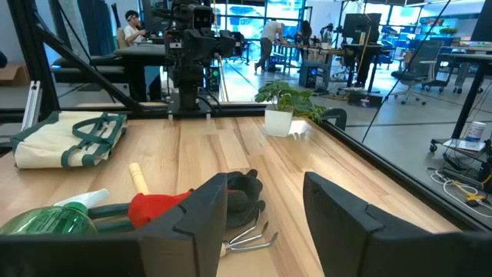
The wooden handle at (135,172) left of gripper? Yep.
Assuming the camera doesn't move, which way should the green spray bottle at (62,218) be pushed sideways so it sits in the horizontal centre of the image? right
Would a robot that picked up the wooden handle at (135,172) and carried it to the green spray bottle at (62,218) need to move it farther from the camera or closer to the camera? closer
